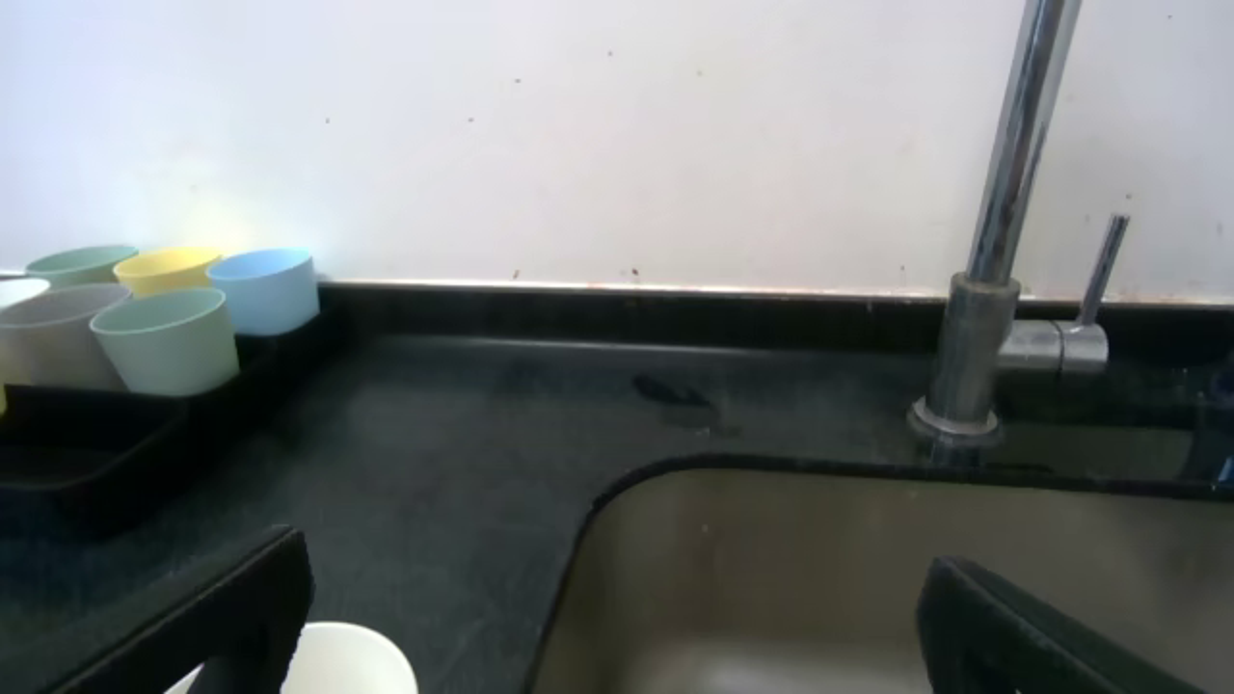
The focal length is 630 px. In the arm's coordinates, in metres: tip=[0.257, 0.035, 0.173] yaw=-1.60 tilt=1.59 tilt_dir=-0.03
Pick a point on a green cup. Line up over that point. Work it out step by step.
Green cup: at (164, 334)
Where the gripper would land: below the picture
Gap right in the picture ≈ -0.291 m
Gap up in the picture ≈ 0.277 m
Picture right, in the arm's axes = (cos(yaw), sin(yaw)) = (cos(-1.60), sin(-1.60)) = (-0.029, -1.000)
Picture up, in the arm's axes = (-sin(yaw), cos(yaw)) = (1.000, -0.029)
Move = gap right × picture right + gap up × picture up = -0.291 × (-0.029, -1.000) + 0.277 × (1.000, -0.029) = (0.285, 0.283) m
Goal = tip + move = (0.257, 0.035) + (0.285, 0.283) = (0.542, 0.318) m
Distance to move = √(0.285² + 0.283²) = 0.402 m
Lined up already (within 0.02 m)? 0.402 ≥ 0.02, so no
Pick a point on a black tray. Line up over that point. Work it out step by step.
Black tray: at (135, 459)
Where the gripper would land: below the picture
Gap right in the picture ≈ -0.279 m
Gap up in the picture ≈ 0.207 m
Picture right, in the arm's axes = (cos(yaw), sin(yaw)) = (cos(-1.60), sin(-1.60)) = (-0.029, -1.000)
Picture up, in the arm's axes = (-sin(yaw), cos(yaw)) = (1.000, -0.029)
Move = gap right × picture right + gap up × picture up = -0.279 × (-0.029, -1.000) + 0.207 × (1.000, -0.029) = (0.215, 0.273) m
Goal = tip + move = (0.257, 0.035) + (0.215, 0.273) = (0.472, 0.308) m
Distance to move = √(0.215² + 0.273²) = 0.347 m
Lined up already (within 0.02 m)? 0.347 ≥ 0.02, so no
